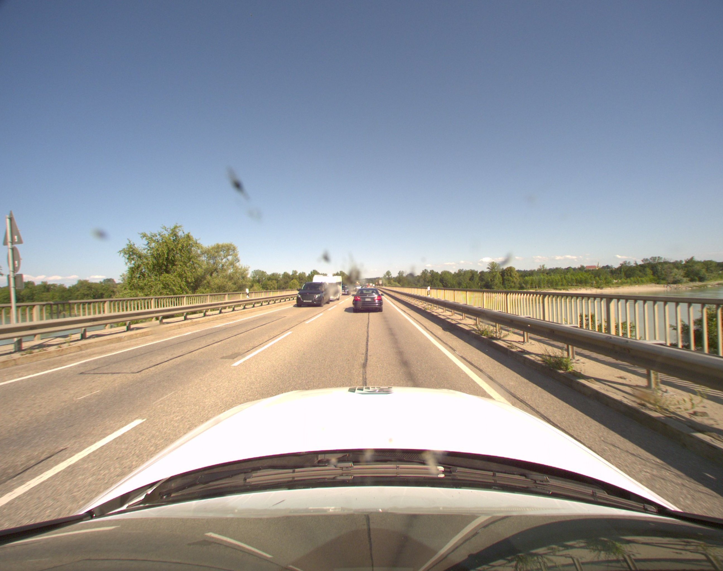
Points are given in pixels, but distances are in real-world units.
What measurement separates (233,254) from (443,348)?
844 inches

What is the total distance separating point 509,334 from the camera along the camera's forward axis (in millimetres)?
6545

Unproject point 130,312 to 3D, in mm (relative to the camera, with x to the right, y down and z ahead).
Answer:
(-7270, 869, 8336)

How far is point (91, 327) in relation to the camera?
7.20 meters

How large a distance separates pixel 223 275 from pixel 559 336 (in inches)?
863

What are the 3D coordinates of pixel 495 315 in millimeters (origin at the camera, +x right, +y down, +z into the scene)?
(3136, 762, 6572)

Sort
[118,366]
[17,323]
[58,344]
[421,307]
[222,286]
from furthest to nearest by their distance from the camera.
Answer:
[222,286]
[421,307]
[58,344]
[17,323]
[118,366]

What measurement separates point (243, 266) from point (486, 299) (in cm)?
1957

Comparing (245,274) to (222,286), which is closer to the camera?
(222,286)

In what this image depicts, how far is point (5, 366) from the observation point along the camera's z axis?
5295 millimetres

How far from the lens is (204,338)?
8.03m

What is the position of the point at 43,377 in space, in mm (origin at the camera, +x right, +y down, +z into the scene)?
(-5647, 1608, 4730)

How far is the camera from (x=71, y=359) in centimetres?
597

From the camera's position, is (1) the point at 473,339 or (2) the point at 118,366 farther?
(1) the point at 473,339

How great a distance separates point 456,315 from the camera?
35.2ft

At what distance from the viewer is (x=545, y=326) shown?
480 centimetres

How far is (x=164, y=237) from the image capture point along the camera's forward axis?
16923mm

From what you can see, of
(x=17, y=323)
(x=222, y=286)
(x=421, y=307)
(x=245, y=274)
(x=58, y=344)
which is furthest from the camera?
(x=245, y=274)

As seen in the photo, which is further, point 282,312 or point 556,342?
point 282,312

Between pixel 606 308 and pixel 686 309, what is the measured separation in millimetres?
1269

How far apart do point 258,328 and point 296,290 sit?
2319cm

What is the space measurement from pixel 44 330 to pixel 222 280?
47.1 feet

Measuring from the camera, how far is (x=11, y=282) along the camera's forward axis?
19.2ft
